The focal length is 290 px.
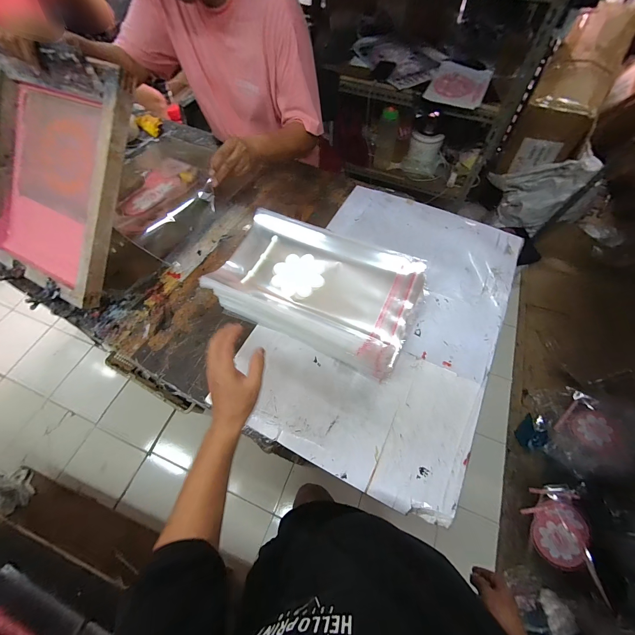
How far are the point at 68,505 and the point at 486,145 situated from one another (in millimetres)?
2249

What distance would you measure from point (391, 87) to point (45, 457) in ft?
7.314

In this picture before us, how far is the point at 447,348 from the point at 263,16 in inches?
33.68

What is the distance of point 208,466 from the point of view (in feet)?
1.186

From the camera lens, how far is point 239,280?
2.063 ft

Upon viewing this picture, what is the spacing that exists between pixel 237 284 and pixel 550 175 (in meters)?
1.598

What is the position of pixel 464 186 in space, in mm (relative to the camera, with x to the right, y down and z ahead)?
(715, -637, 1393)

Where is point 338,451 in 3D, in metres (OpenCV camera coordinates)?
(0.036, 0.232, 0.498)

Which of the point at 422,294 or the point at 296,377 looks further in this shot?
the point at 422,294

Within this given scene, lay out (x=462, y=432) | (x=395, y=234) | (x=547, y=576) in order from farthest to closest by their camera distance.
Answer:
(x=547, y=576), (x=395, y=234), (x=462, y=432)

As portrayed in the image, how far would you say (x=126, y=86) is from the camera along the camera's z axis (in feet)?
1.743

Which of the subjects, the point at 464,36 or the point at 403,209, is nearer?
the point at 403,209

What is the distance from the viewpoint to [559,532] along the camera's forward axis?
1.047 meters

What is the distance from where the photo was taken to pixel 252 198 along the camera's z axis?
845 mm

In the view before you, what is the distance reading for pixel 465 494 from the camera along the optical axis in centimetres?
115.3

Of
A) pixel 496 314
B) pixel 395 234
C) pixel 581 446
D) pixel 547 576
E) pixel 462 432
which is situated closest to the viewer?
pixel 462 432

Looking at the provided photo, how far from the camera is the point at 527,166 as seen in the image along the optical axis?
54.49 inches

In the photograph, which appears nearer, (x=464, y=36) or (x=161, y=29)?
(x=161, y=29)

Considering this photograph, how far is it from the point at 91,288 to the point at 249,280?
325 millimetres

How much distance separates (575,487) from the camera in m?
1.129

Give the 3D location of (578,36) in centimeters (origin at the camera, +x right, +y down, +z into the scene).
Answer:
(114.5, -123.6, 126.2)

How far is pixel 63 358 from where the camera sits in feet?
5.226

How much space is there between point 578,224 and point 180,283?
1960 mm
